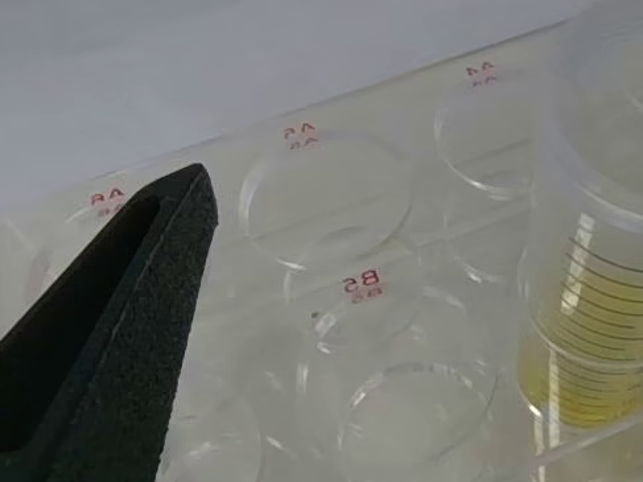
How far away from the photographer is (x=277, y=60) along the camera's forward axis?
0.281 metres

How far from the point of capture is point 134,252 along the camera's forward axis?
106mm

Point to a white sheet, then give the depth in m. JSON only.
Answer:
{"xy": [181, 24], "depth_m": 0.298}

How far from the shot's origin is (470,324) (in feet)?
0.699

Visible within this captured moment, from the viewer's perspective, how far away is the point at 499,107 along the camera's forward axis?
253 millimetres

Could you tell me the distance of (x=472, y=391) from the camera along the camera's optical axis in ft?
0.667

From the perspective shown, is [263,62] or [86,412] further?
[263,62]

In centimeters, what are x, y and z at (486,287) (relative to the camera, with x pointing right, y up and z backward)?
(4.3, -1.2, -21.8)

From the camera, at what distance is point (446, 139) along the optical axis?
0.250 meters

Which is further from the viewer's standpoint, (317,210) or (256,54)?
(256,54)

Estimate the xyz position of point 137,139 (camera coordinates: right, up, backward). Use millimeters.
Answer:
(-54, 31, -273)

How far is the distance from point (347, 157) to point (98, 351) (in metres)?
0.171

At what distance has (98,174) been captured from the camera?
0.879 ft

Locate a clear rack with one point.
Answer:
(49, 251)

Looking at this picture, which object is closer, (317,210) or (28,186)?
(317,210)

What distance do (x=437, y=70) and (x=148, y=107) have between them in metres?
0.091

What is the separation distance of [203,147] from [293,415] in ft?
0.313

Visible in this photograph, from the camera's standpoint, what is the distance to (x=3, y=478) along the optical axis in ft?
0.251

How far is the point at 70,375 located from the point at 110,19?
240 mm
